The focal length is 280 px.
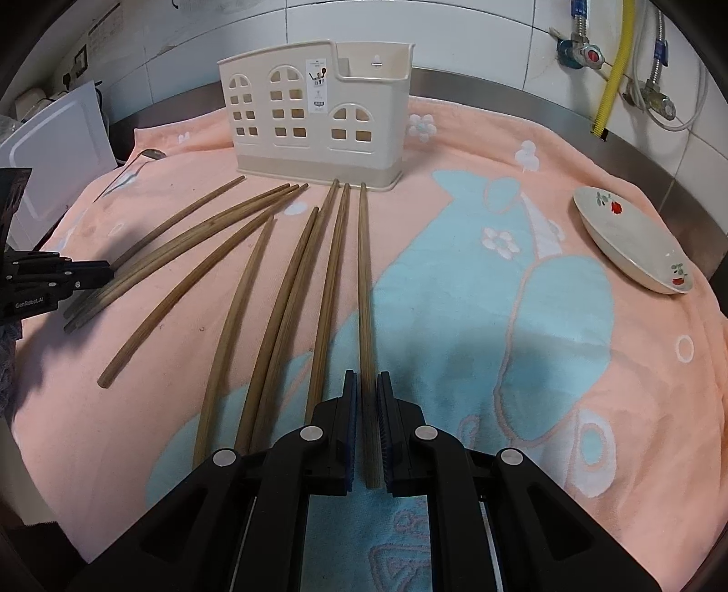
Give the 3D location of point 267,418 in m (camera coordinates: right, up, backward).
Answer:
(-0.044, -0.050, -0.116)

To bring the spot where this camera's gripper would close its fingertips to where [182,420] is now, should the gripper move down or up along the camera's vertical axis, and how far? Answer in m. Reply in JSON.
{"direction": "down", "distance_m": 0.019}

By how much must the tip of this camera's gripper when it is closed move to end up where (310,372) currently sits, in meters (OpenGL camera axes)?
(-0.027, 0.006, -0.004)

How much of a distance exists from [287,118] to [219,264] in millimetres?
148

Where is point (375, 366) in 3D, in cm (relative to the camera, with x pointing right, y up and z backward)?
(0.6, -2.8, -13.5)

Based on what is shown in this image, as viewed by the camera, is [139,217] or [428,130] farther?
[428,130]

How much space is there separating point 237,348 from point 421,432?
0.107 m

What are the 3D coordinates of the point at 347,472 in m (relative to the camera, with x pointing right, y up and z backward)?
(-0.004, -0.043, -0.065)

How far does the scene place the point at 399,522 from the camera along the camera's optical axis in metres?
0.090

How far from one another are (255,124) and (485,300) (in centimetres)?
26.4

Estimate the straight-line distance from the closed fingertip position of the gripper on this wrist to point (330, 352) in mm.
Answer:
26

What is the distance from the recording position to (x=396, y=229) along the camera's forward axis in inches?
8.12

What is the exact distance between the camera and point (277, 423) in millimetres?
116

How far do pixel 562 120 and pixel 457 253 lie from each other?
286 mm

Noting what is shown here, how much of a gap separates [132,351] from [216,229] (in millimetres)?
120

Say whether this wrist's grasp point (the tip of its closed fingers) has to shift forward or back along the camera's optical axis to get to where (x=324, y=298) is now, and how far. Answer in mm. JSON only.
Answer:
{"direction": "forward", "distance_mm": 29}

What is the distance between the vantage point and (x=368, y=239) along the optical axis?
197 millimetres

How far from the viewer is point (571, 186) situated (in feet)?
0.869

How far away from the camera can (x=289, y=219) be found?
0.697ft

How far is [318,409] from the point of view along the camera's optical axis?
94 millimetres

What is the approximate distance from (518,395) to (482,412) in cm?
2.3

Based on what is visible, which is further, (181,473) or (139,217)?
(139,217)

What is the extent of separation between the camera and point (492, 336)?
0.477 ft

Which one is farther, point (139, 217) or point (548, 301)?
point (139, 217)

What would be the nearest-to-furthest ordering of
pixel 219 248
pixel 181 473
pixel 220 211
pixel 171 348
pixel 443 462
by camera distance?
pixel 443 462, pixel 181 473, pixel 171 348, pixel 219 248, pixel 220 211

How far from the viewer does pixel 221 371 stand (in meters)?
0.129

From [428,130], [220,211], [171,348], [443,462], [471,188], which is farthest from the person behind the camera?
[428,130]
